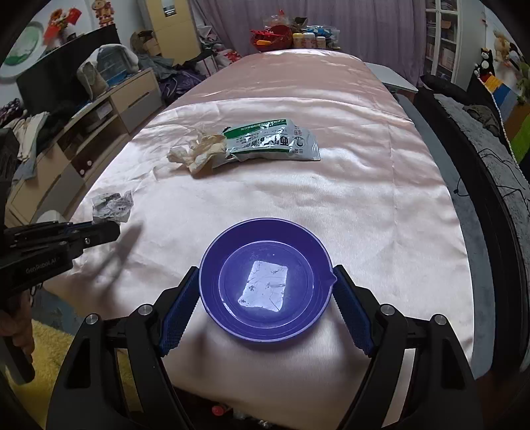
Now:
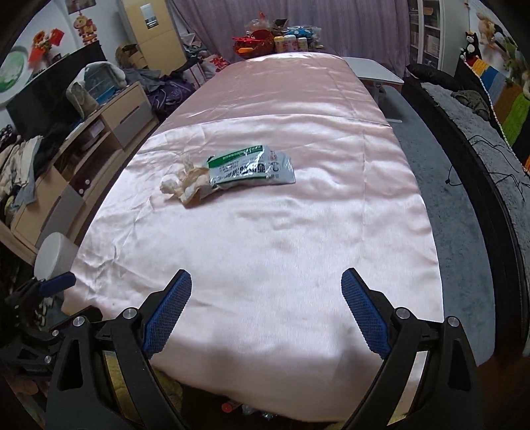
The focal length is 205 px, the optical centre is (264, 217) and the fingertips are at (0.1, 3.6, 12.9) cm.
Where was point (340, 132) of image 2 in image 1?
[364, 120]
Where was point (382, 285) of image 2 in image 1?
[417, 274]
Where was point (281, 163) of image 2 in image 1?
[305, 139]
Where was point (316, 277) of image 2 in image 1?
[347, 261]
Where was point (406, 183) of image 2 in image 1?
[433, 174]
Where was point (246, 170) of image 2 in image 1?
[267, 141]
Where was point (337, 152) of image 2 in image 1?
[362, 137]
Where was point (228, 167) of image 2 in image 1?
[246, 138]
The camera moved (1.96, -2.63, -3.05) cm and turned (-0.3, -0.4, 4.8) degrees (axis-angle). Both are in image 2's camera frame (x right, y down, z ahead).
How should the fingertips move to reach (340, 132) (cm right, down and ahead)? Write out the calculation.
Match in image 1: (364, 120)
Lens distortion: too large to triangulate
Depth by eye ≈ 28.0 cm
Right of the camera ≈ 11.7 cm
Down from the camera ≈ -13.2 cm
Offset = (right, down, depth) − fingertips = (11.7, -13.2, 28.0) − (0.1, 3.6, 12.9) = (11.6, -16.8, 15.1) cm
Between the fingers? no
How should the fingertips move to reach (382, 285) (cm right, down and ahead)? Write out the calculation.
Match in image 1: (417, 274)
Lens distortion: too large to triangulate
Depth by eye ≈ 15.1 cm
Right of the camera ≈ 10.4 cm
Down from the camera ≈ 6.0 cm
Offset = (right, down, depth) − fingertips = (10.4, 6.0, 15.1) − (0.1, 3.6, 12.9) = (10.3, 2.4, 2.2) cm
Between the fingers? no
